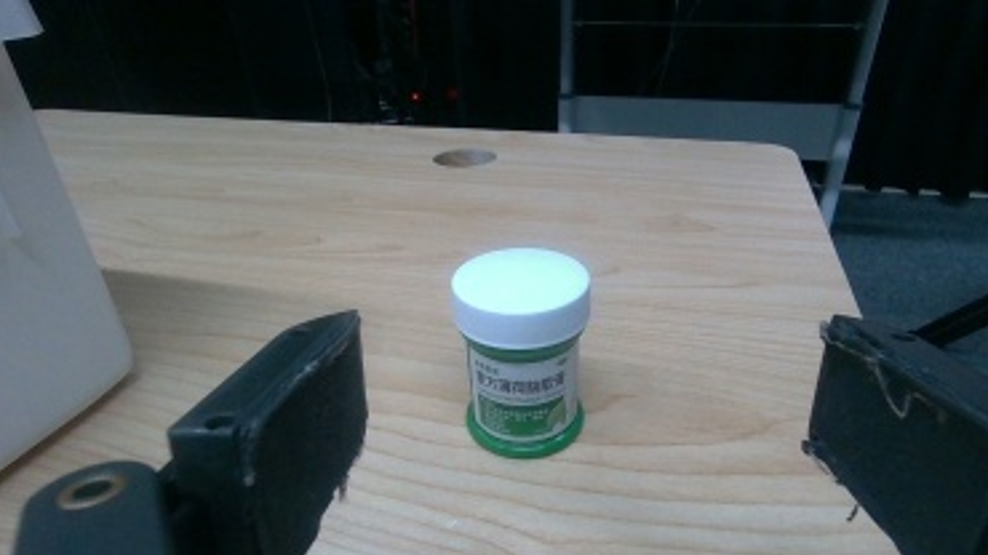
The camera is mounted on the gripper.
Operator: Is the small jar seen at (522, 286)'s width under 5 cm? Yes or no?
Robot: yes
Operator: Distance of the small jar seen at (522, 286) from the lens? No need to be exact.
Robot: 17 cm
